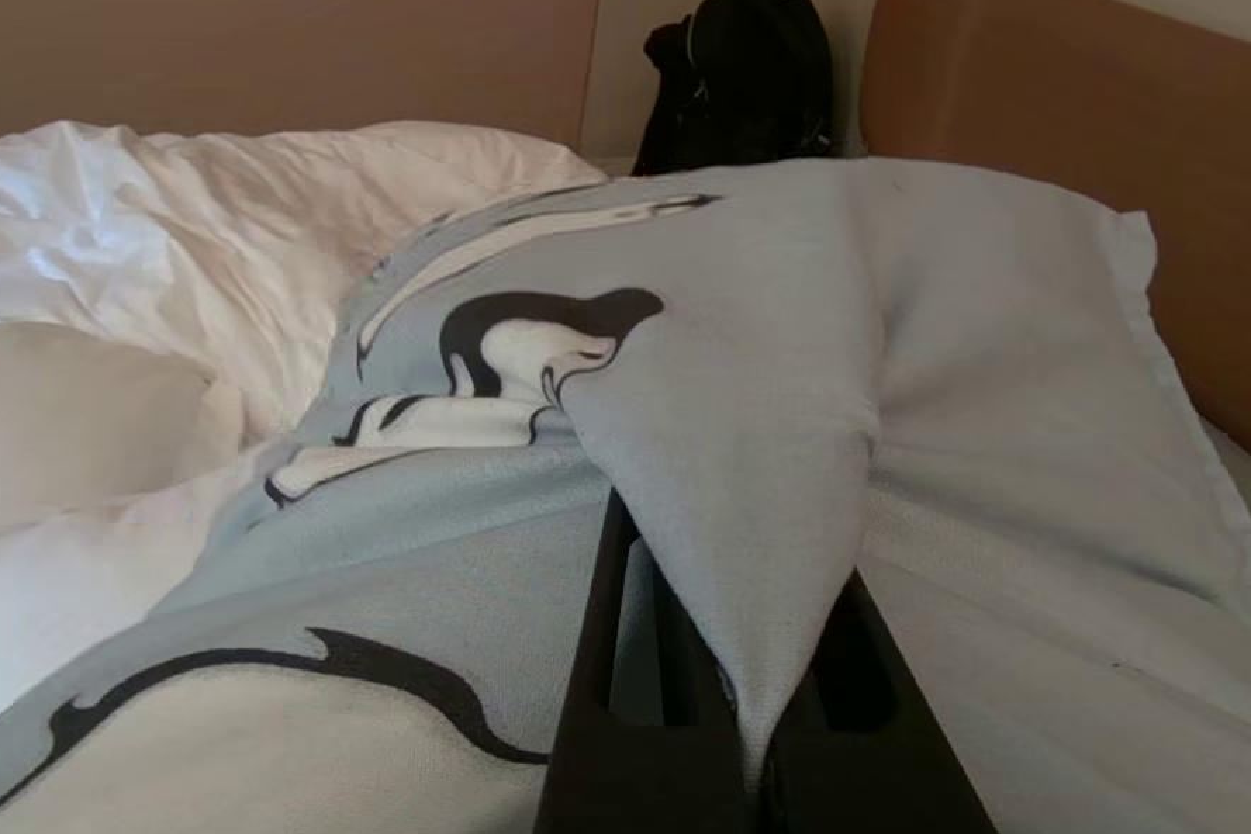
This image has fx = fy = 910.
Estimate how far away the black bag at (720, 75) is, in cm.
161.4
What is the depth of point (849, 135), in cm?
161.5
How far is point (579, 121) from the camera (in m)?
2.121
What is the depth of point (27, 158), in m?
1.171
